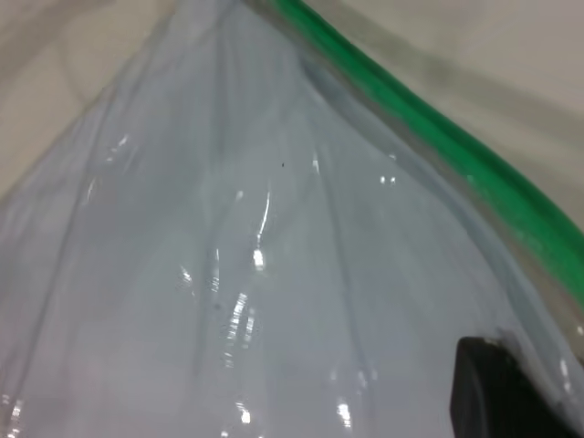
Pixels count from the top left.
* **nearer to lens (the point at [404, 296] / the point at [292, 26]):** the point at [404, 296]
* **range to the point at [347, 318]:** 20cm
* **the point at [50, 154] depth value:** 33cm
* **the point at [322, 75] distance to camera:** 25cm
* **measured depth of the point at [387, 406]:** 18cm
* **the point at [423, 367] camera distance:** 18cm
